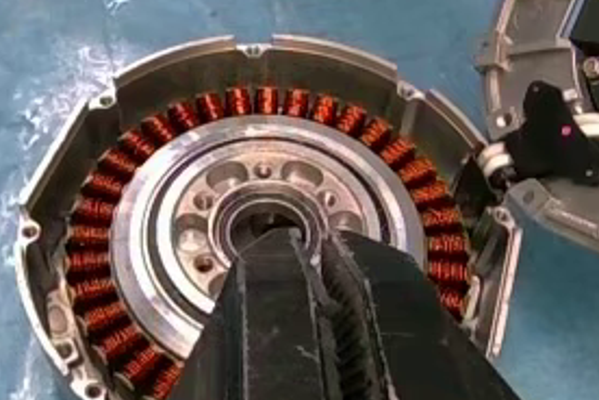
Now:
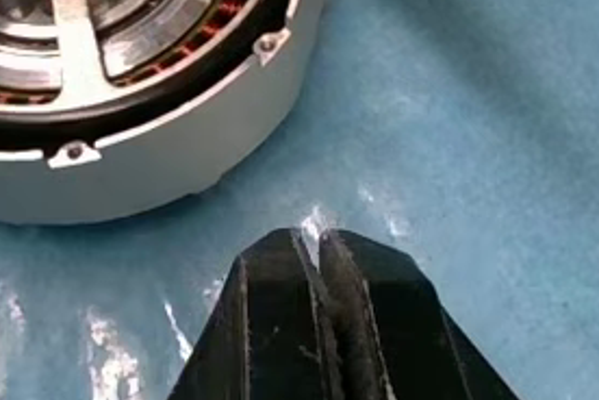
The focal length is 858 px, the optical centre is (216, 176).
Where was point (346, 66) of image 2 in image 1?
out of view
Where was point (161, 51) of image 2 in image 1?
hidden
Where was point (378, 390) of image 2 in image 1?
on the gripper
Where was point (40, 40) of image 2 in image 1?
hidden
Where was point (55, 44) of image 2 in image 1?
hidden
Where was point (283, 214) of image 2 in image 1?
out of view
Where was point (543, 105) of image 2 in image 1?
out of view
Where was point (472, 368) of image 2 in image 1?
on the gripper
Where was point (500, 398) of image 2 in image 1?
on the gripper
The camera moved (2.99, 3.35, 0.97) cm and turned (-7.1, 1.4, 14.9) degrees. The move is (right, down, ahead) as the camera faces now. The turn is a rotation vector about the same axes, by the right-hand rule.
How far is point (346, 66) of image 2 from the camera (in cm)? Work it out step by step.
In image 1: out of view, so can't triangulate
Depth ≈ 16.9 cm
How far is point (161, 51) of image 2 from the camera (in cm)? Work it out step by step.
In image 1: hidden, so can't triangulate
Depth ≈ 13.8 cm
